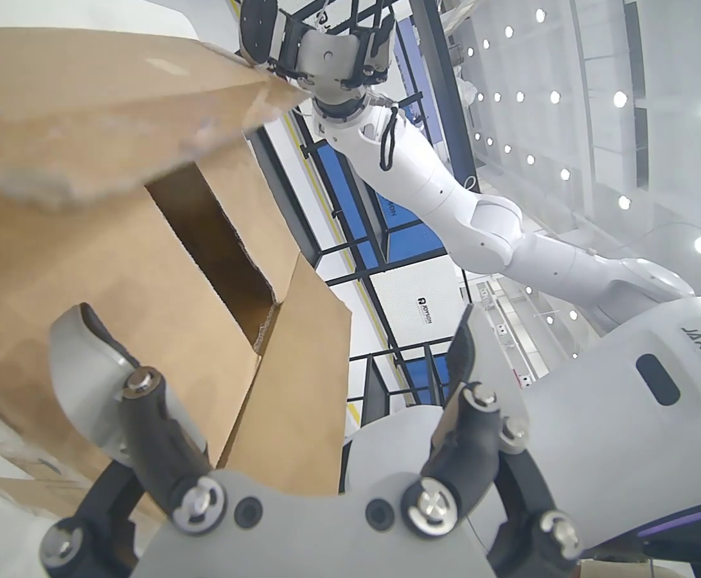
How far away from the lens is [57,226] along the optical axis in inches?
4.32

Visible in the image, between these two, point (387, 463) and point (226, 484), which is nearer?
point (226, 484)

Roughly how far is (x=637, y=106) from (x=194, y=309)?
5.678 metres

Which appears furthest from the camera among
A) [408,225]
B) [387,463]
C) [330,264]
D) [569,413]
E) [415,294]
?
[415,294]

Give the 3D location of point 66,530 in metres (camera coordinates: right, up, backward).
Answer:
(-0.059, -0.051, -0.053)

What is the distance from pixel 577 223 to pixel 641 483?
17.240 ft

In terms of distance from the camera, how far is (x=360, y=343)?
3089 mm

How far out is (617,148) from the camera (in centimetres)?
411.0

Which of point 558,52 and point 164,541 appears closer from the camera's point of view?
point 164,541

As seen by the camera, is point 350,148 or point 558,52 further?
point 558,52

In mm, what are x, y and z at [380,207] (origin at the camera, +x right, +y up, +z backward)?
(124, 344, -1334)

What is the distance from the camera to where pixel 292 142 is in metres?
2.939

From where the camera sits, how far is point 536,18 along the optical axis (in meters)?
3.824

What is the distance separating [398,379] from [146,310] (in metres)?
4.058

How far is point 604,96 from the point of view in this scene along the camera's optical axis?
3.897m

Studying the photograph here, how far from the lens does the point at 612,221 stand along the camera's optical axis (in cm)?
427.4

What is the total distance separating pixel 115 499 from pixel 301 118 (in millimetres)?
3256

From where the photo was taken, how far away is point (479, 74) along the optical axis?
4.782 metres

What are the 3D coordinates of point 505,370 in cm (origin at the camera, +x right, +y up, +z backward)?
(4.7, -2.5, -9.8)

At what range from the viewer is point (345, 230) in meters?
3.327

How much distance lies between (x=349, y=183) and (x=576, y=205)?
4867mm

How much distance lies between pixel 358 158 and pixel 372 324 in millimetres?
3218

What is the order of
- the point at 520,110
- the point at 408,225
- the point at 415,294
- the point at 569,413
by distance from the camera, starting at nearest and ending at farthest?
the point at 569,413
the point at 408,225
the point at 415,294
the point at 520,110
